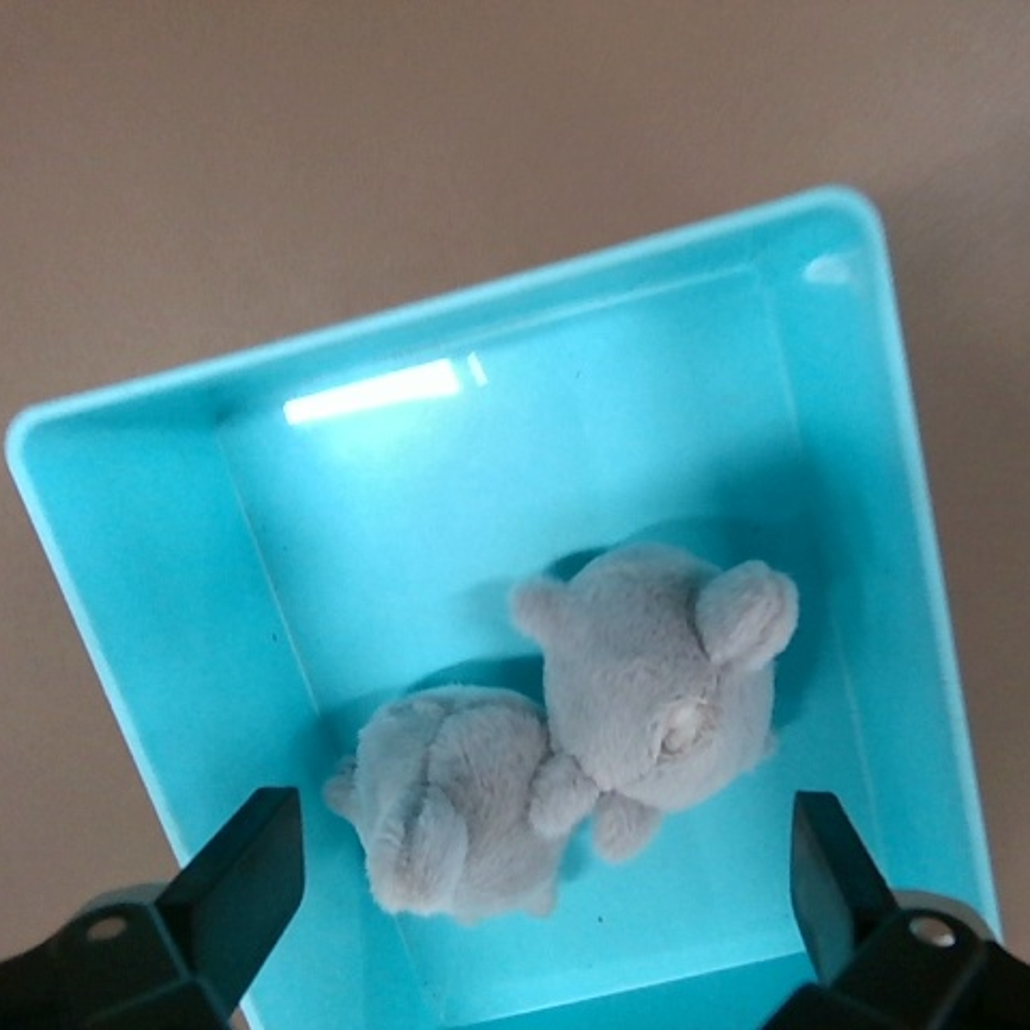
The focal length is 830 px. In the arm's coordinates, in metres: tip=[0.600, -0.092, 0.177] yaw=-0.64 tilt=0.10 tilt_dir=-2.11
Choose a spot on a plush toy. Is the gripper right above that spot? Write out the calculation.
Plush toy: pixel (614, 709)
Going straight down, the gripper lands at: (565, 635)
Offset right in the image ≈ 0.016 m
Offset up in the image ≈ -0.020 m
Image right, in the arm's axes = (cos(yaw), sin(yaw)) = (cos(-0.64), sin(-0.64)) = (0.802, -0.597)
Image up, in the arm's axes = (-sin(yaw), cos(yaw)) = (0.597, 0.802)
Move = offset right × image right + offset up × image up = 0.016 × (0.802, -0.597) + (-0.020) × (0.597, 0.802) = (0.001, -0.026) m
Goal = tip + move = (0.600, -0.092) + (0.001, -0.026) = (0.601, -0.118) m
Distance to move = √(0.001² + (-0.026)²) = 0.026 m
Lined up (within 0.02 m)? 0.026 ≥ 0.02, so no
